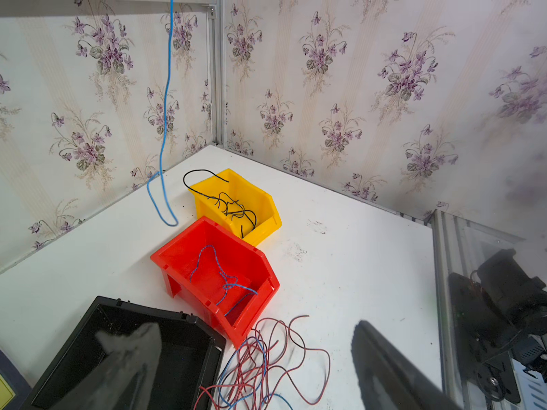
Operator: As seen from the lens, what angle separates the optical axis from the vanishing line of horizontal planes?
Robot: 40°
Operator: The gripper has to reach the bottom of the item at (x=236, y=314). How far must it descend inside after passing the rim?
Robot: 75 mm
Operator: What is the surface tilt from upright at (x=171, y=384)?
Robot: 90°
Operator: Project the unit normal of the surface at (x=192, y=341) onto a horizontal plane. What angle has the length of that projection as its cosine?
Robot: 3°
